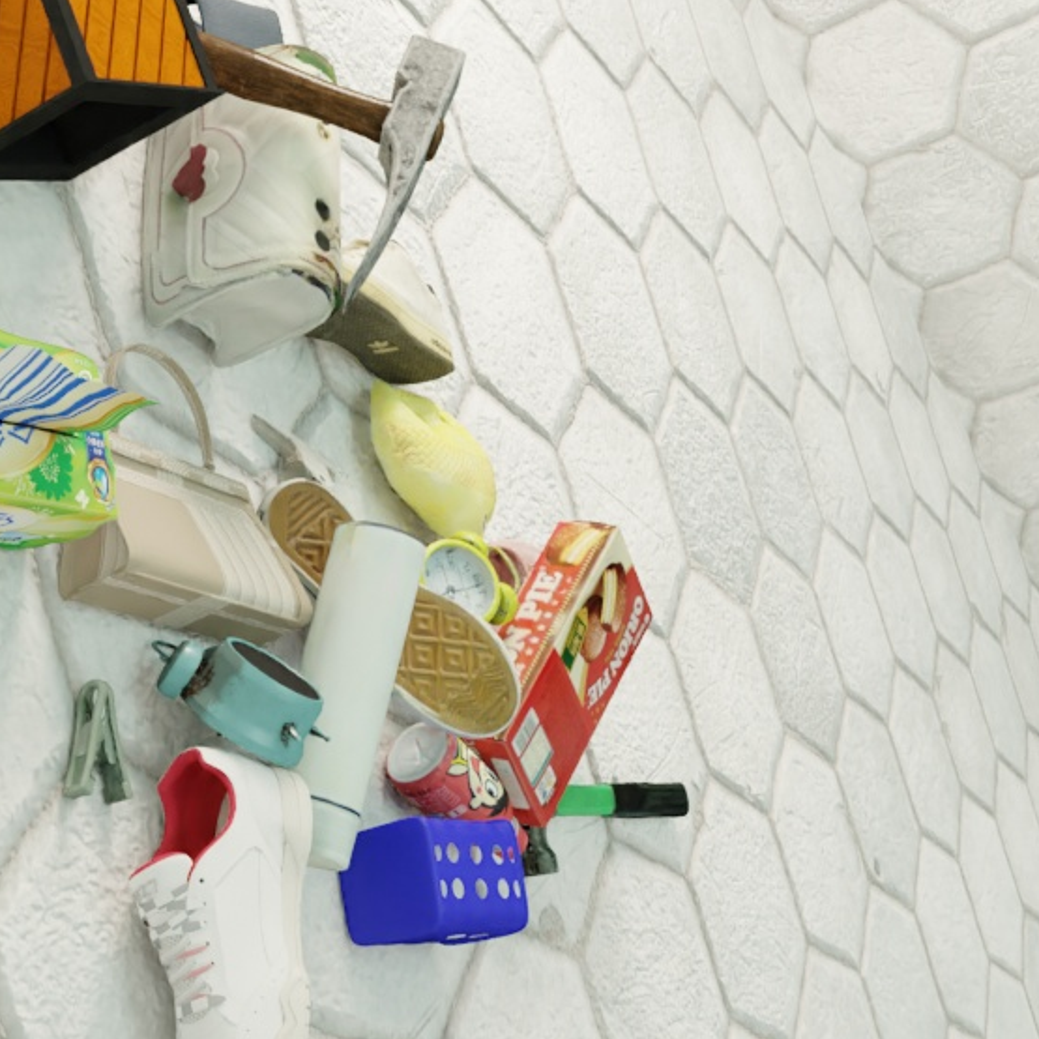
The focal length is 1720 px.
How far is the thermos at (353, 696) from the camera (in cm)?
114.8
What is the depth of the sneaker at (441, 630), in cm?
125.0
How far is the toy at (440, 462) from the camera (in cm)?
142.2
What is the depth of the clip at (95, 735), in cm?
102.0
